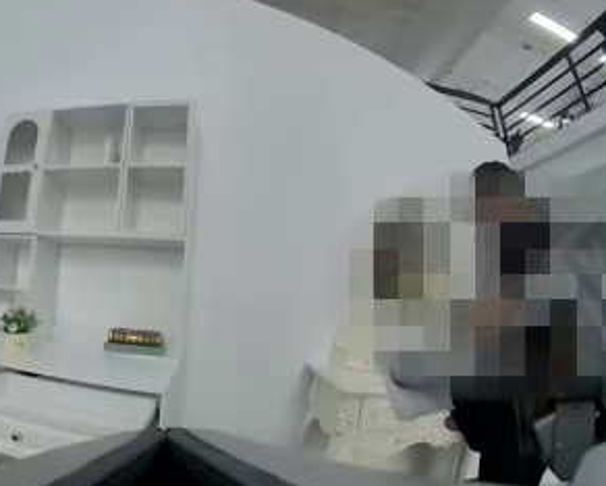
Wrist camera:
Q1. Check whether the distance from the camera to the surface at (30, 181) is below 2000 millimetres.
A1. yes

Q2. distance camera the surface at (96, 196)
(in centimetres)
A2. 134.2 centimetres

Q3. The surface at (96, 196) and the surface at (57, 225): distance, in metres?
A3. 0.257 metres

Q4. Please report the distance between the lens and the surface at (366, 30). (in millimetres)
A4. 2260 millimetres

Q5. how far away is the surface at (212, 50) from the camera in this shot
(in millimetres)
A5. 1656 millimetres

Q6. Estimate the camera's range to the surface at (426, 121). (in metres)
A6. 1.943 metres

